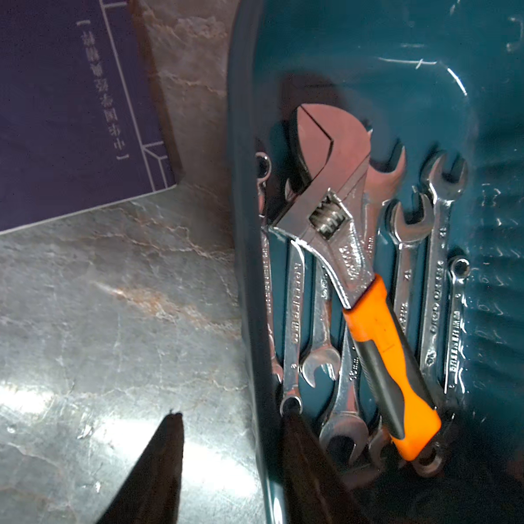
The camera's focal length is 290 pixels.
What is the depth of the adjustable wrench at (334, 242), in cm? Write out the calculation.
Actual size ~ 14.0 cm
Opposite edges: (300, 106), (373, 393)
Size in pixels = sqrt((373 - 300)**2 + (393 - 106)**2) = 296 px
Depth = focal length * actual size / size in pixels = 290 * 14.0 / 296 = 13.7 cm
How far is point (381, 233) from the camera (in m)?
0.16
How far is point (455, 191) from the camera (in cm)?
16.3
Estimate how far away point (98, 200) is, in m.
0.12
